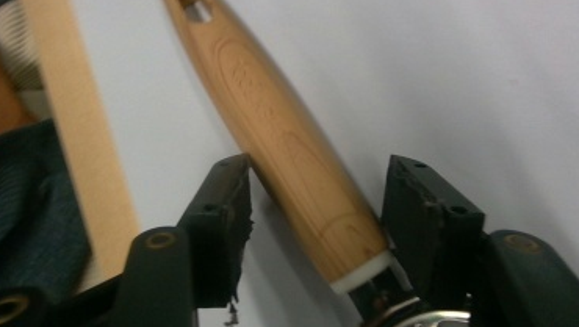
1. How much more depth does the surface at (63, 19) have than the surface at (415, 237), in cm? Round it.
Approximately 6 centimetres.
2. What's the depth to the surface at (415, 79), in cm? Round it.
It's 12 centimetres away.
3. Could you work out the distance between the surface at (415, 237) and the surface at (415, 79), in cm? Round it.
approx 6 centimetres
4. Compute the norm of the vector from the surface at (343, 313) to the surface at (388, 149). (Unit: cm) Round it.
It's about 6 centimetres.
